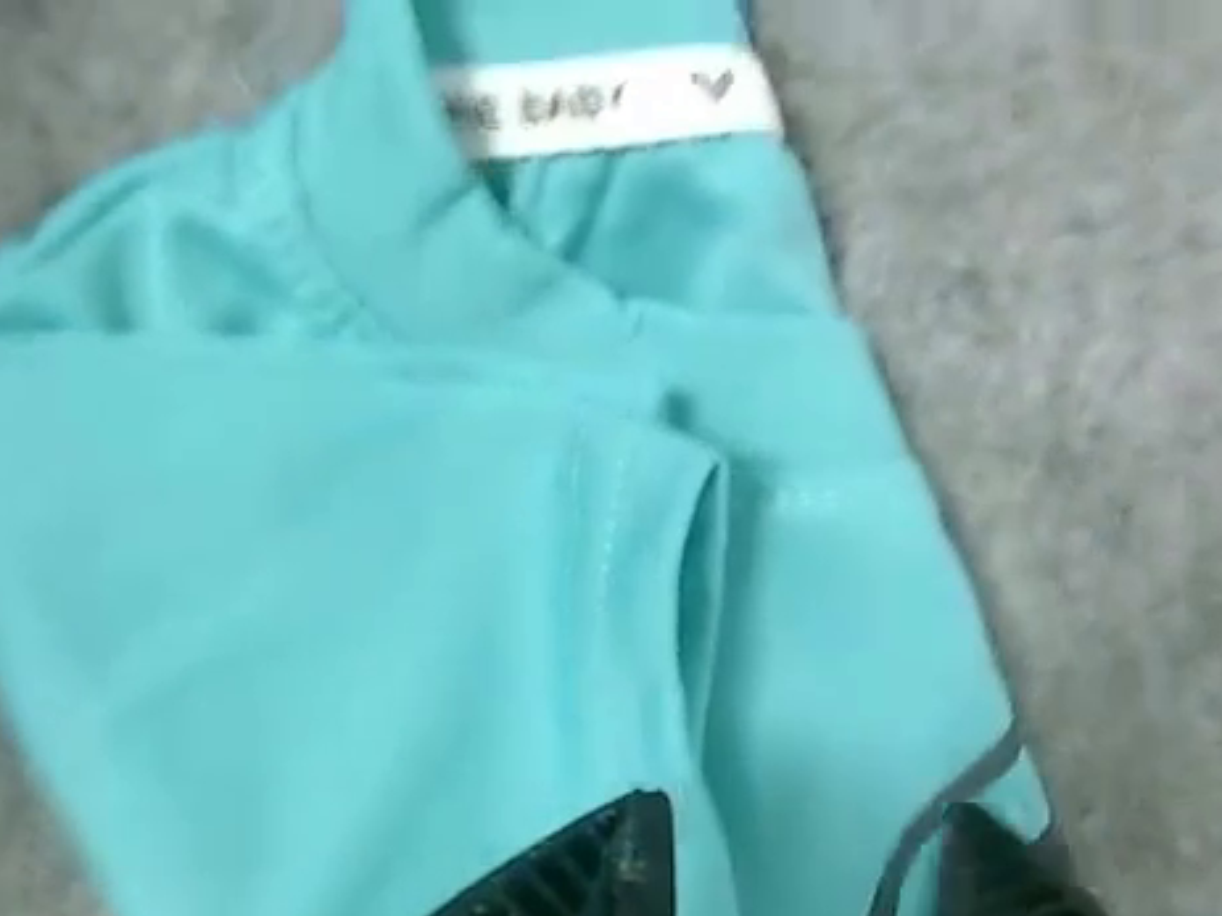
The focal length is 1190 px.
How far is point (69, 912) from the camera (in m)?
0.163
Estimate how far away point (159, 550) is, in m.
0.145
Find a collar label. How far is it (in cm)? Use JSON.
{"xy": [600, 104], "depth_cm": 15.8}
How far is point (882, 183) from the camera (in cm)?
16.8
